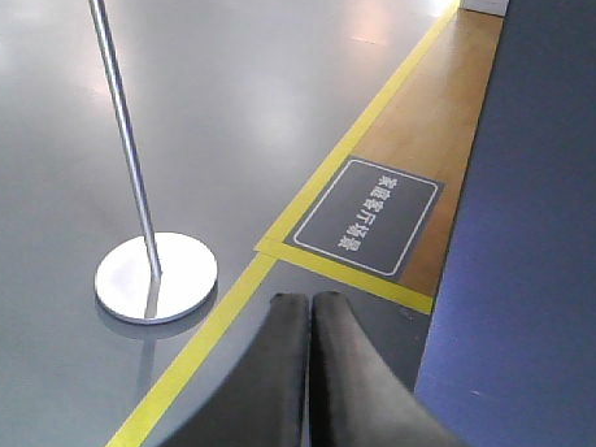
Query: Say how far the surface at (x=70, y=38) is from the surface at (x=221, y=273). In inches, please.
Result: Straight line: 59.4 inches.
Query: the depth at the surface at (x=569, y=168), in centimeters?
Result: Looks like 47.6 centimeters.
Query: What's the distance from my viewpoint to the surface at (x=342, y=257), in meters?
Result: Roughly 1.641 meters from the viewpoint.
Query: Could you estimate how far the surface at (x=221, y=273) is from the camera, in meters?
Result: The depth is 1.597 meters.
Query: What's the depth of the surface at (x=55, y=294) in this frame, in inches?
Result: 60.5 inches, roughly.
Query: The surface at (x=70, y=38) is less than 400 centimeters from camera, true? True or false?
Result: True
